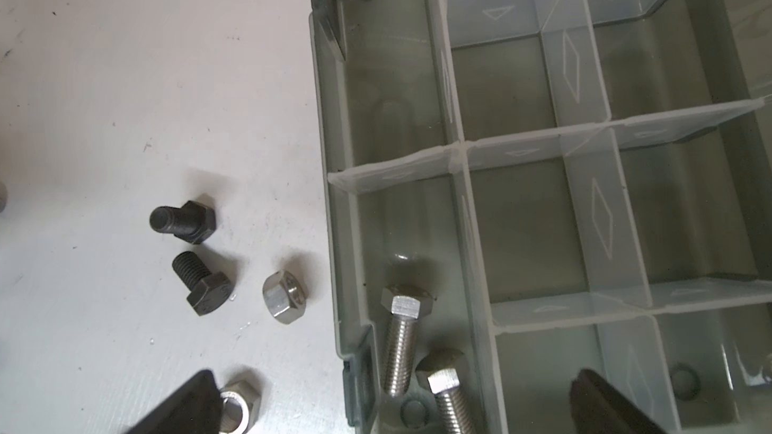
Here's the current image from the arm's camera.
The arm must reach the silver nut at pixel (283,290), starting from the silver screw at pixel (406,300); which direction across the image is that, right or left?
Left
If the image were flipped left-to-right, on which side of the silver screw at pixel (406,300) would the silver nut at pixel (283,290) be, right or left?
Right
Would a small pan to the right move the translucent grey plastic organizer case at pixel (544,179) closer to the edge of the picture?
No
